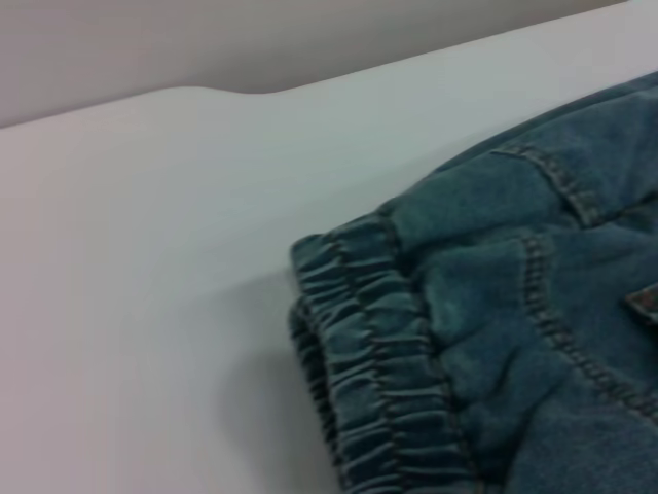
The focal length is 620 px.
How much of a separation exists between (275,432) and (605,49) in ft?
0.92

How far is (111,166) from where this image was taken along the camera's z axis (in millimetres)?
302

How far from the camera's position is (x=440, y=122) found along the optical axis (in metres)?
0.32

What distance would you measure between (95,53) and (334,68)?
5.62 inches

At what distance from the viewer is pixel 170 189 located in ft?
0.95

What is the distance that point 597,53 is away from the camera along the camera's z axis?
0.35 meters

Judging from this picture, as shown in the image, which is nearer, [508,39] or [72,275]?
[72,275]

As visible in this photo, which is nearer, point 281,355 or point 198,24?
point 281,355

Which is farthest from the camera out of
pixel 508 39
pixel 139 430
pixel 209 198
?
pixel 508 39

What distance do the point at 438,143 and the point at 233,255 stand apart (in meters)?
0.12

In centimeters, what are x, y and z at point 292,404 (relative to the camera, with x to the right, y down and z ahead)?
(-1.1, 5.8, 23.3)

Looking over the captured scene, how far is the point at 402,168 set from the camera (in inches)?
11.60

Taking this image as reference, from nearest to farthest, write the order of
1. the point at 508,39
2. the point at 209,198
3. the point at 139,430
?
the point at 139,430 → the point at 209,198 → the point at 508,39

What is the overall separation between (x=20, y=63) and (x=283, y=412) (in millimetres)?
226

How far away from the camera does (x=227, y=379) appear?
23.6 cm

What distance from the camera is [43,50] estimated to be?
32.0 cm

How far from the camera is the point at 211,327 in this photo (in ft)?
0.81

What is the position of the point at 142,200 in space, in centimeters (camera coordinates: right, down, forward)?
(-8.1, -2.3, 28.5)

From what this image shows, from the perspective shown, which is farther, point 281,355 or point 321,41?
point 321,41

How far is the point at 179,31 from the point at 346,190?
136 mm

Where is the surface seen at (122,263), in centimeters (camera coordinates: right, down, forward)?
(-8.3, 0.6, 26.2)

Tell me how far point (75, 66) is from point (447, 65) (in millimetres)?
199

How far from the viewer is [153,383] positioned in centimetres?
23.4
